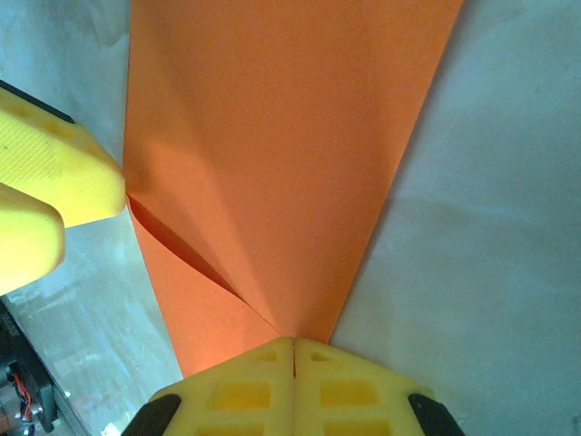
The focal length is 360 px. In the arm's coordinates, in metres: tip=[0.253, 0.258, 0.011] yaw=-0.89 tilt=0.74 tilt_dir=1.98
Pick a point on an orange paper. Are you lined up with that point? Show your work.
Orange paper: pixel (273, 111)
Spot straight below the gripper: (297, 353)
Offset right in the picture ~ -0.006 m
Offset up in the picture ~ 0.061 m
Picture right, in the arm's axes = (cos(yaw), sin(yaw)) = (cos(-0.89), sin(-0.89)) = (0.629, -0.777)
Picture up, in the arm's axes = (-sin(yaw), cos(yaw)) = (0.777, 0.629)
Move = offset right * picture right + offset up * picture up = -0.006 * (0.629, -0.777) + 0.061 * (0.777, 0.629) = (0.044, 0.043) m
Target = tip + move = (0.253, 0.258) + (0.044, 0.043) = (0.297, 0.301) m
Distance to move = sqrt(0.044**2 + 0.043**2) = 0.062 m
Lined up (within 0.02 m)? 0.062 >= 0.02, so no
